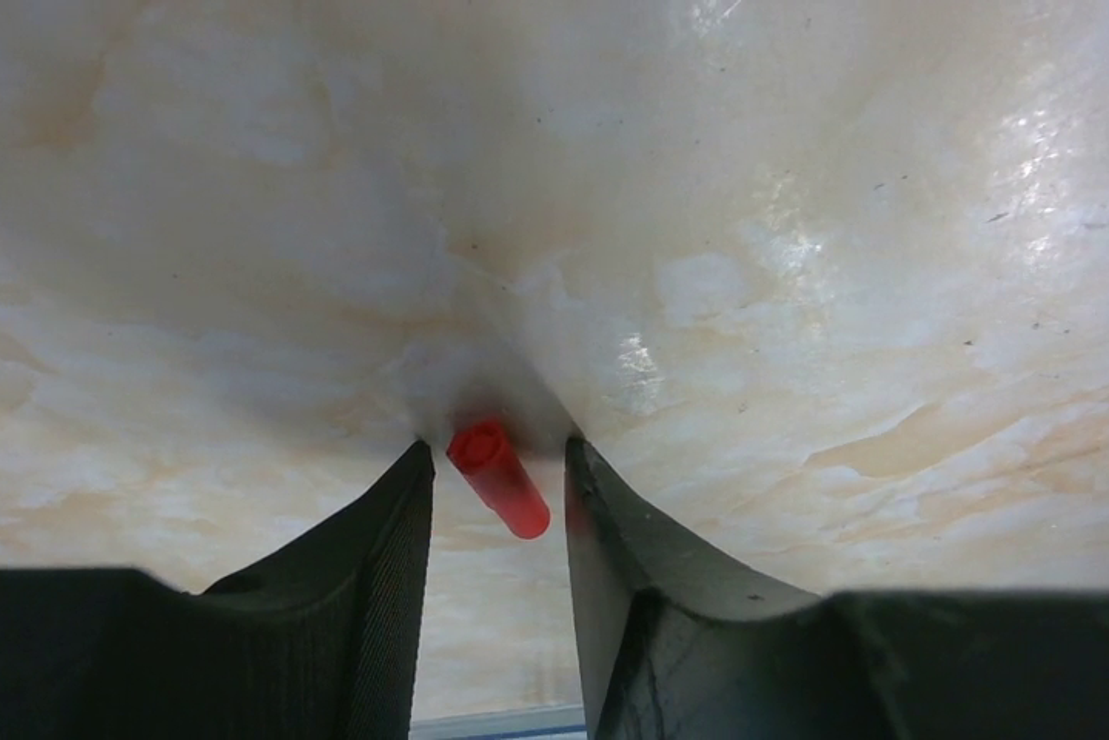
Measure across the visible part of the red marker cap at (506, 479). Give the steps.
Real span ≈ 1.1 cm
Edge pixels: (480, 494), (524, 470)
Apparent span = √((524 − 480)² + (494 − 470)²) = 50 px
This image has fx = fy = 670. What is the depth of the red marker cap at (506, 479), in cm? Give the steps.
Depth = focal length × real span / apparent span = 670 × 1.1 / 50 = 14.7 cm
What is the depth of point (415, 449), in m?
0.137
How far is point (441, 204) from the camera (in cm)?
9.2
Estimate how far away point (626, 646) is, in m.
0.067
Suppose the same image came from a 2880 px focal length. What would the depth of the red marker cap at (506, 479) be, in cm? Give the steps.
Depth = focal length × real span / apparent span = 2880 × 1.1 / 50 = 63.4 cm
